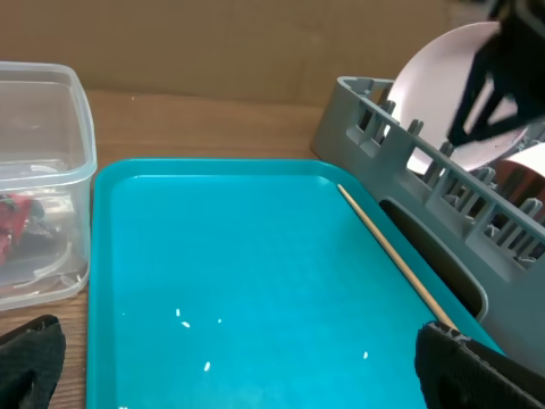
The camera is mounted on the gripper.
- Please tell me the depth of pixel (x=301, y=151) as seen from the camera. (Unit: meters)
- 0.521 m
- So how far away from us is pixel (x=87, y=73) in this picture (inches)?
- 20.3 in
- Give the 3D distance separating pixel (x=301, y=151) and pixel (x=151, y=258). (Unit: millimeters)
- 287 mm
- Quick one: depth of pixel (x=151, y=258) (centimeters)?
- 30.0 cm
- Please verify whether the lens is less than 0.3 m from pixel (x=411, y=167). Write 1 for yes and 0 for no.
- 0
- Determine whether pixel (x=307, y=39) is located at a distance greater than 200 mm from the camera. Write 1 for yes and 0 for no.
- 1
